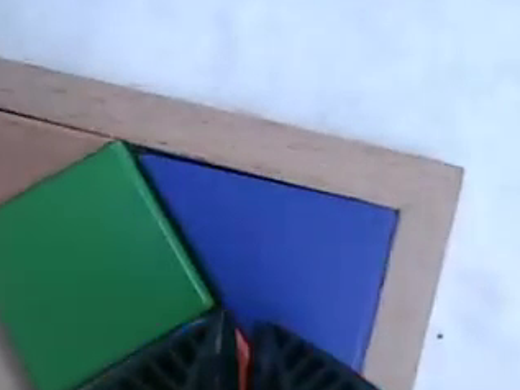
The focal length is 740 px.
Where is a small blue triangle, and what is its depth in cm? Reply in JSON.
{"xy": [291, 258], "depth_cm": 13.1}
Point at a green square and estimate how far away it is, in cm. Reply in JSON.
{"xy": [81, 263], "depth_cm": 13.3}
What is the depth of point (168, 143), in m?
0.13
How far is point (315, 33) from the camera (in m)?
0.14
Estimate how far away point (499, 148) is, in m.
0.14
